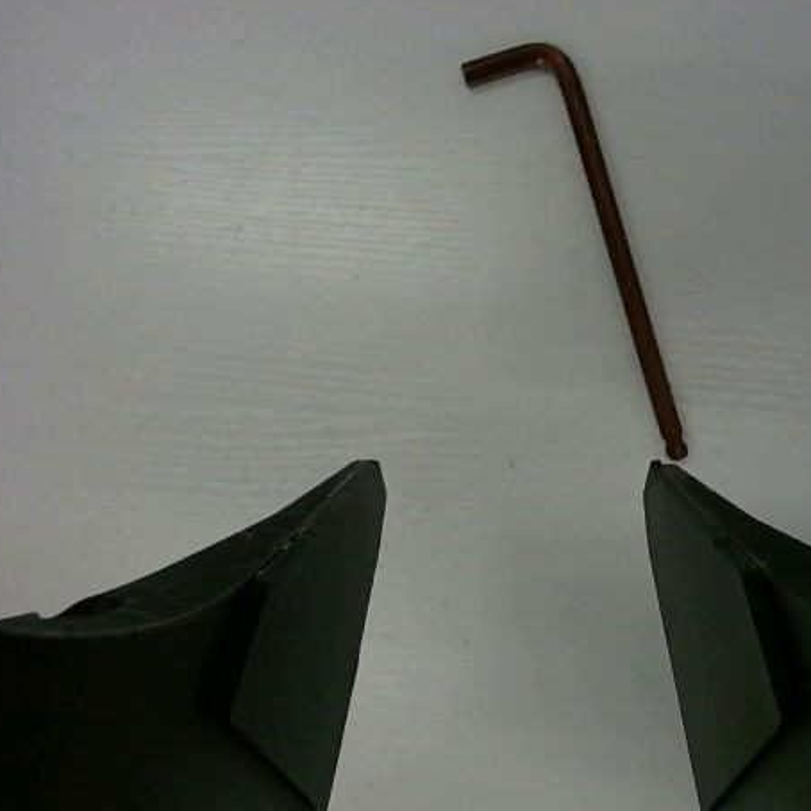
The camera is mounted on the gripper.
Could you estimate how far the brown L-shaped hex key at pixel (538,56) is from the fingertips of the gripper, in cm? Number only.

16.8

